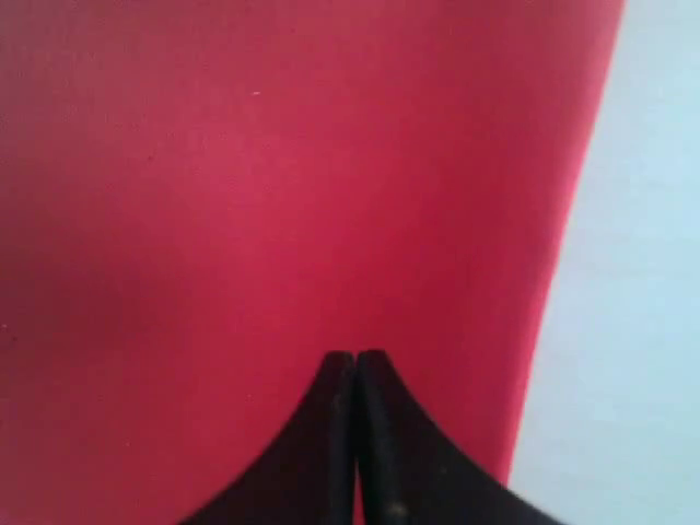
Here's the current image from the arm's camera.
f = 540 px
| pixel (x=230, y=41) depth value | 0.144 metres. |
| pixel (x=334, y=482) → pixel (x=230, y=41) length | 0.116 metres. |
| proximity winner pixel (x=334, y=482) vs pixel (x=520, y=62) | Pixel (x=334, y=482). |
| direct distance pixel (x=520, y=62)–pixel (x=258, y=443) | 0.134 metres. |
| farther from viewpoint pixel (x=258, y=443) vs pixel (x=446, y=34) | Pixel (x=258, y=443). |
